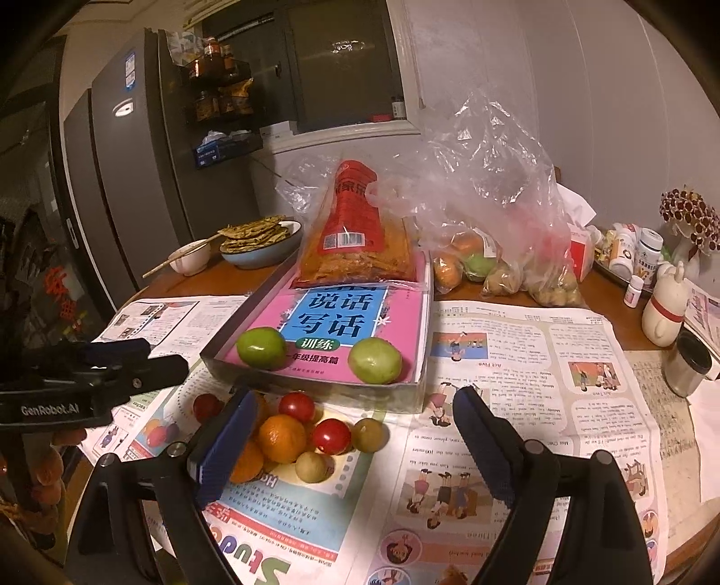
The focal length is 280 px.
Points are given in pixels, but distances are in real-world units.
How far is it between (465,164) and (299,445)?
0.357m

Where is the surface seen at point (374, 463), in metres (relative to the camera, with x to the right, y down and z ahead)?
(0.013, 0.113, 0.188)

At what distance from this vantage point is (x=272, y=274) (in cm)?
39.6

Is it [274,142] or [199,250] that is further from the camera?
[274,142]

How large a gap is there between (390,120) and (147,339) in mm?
1348

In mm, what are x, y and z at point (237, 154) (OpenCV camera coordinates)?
(-511, -685, 957)

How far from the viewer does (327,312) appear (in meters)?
0.345

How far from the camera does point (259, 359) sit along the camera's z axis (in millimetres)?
253

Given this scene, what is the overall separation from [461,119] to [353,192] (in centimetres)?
19.3

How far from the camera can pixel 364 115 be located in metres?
1.124

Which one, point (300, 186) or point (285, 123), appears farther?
point (285, 123)

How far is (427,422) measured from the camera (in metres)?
0.212

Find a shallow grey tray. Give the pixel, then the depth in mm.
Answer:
[315,387], 221 mm

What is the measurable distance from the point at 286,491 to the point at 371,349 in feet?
0.438

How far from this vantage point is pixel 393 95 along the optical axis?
1034 mm

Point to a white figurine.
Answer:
[665,306]

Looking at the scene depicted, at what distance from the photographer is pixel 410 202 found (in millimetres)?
349

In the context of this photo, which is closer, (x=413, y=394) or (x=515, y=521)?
(x=515, y=521)

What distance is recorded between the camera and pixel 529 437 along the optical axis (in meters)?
0.176
